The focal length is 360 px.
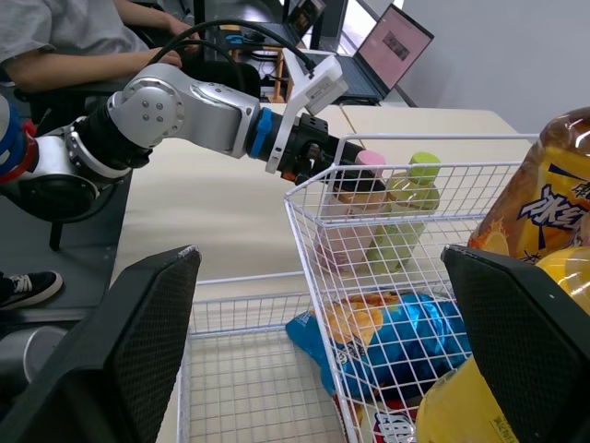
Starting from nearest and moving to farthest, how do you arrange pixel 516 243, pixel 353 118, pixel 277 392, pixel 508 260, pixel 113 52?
pixel 508 260
pixel 516 243
pixel 277 392
pixel 353 118
pixel 113 52

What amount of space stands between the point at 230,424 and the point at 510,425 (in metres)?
0.289

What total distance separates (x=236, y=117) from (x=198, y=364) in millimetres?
238

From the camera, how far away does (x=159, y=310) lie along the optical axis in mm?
74

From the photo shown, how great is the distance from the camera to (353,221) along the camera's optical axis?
30.9 centimetres

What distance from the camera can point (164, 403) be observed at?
77mm

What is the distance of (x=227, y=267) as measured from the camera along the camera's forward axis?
1.410 ft

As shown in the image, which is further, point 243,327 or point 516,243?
point 243,327

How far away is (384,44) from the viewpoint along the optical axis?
1.250m

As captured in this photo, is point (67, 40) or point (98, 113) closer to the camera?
point (98, 113)

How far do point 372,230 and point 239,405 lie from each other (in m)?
0.219

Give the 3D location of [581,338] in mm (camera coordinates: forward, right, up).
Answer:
(60, 48, -19)

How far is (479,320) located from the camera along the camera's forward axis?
0.283 ft

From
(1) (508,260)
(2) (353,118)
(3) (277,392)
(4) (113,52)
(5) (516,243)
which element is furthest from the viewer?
(4) (113,52)

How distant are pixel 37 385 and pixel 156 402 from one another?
0.98 inches

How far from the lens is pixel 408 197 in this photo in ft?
1.243

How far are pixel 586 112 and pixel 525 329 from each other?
206mm

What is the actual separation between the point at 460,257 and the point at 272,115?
0.285 m

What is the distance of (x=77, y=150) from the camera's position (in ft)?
1.130

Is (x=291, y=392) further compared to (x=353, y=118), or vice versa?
(x=353, y=118)

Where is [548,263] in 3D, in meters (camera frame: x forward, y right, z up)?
(0.130, 0.093, -0.015)

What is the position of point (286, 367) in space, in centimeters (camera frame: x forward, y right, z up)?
(35.3, -0.8, -14.2)

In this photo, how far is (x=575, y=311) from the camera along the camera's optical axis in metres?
0.065
